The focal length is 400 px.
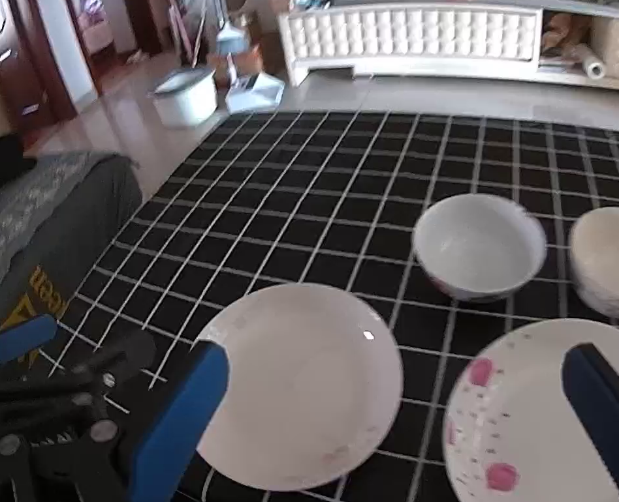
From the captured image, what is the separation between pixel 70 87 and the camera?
2.456m

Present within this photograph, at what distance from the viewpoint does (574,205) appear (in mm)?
384

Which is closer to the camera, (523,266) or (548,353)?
(548,353)

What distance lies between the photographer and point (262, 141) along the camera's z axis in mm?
626

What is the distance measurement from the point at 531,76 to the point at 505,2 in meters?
0.362

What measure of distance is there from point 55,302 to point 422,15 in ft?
5.300

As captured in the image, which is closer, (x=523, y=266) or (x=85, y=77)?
(x=523, y=266)

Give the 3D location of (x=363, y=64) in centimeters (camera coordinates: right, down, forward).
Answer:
(22.0, -85.5, 167.3)

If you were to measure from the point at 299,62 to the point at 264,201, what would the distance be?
152.4 centimetres

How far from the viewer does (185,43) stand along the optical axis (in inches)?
78.24

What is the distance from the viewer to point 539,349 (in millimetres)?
266

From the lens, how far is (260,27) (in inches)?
74.16

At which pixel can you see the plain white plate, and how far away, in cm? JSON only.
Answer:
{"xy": [300, 383], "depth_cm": 32.0}

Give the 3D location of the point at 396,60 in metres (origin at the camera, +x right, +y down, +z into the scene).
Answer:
(0.359, -0.855, 1.606)

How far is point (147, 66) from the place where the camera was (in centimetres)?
298.6

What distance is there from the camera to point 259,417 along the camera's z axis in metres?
0.305

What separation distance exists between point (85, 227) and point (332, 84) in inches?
55.95

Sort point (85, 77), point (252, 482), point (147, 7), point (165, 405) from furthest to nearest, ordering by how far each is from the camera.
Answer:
point (147, 7), point (85, 77), point (252, 482), point (165, 405)
